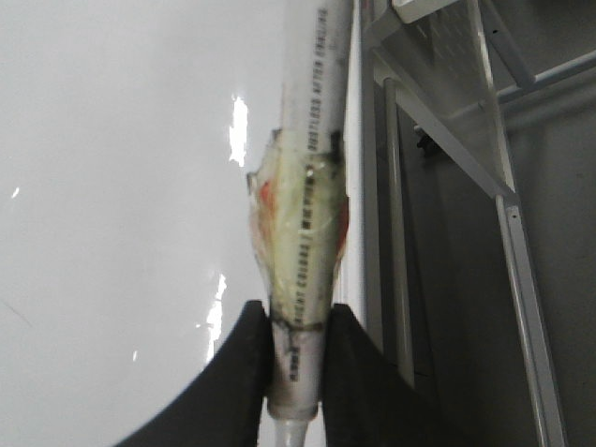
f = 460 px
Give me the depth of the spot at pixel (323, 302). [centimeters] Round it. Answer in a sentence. The range from the camera to the spot at pixel (323, 302) is 10 centimeters.
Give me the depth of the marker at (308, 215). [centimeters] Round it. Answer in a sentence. The range from the camera to the marker at (308, 215) is 10 centimeters.
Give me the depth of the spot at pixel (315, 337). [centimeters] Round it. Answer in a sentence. The range from the camera to the spot at pixel (315, 337) is 10 centimeters.
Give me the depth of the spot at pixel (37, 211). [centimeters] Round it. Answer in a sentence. The range from the camera to the spot at pixel (37, 211) is 21 centimeters.
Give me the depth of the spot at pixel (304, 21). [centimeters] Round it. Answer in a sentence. The range from the camera to the spot at pixel (304, 21) is 9 centimeters.
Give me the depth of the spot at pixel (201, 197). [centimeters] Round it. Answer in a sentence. The range from the camera to the spot at pixel (201, 197) is 23 centimeters.
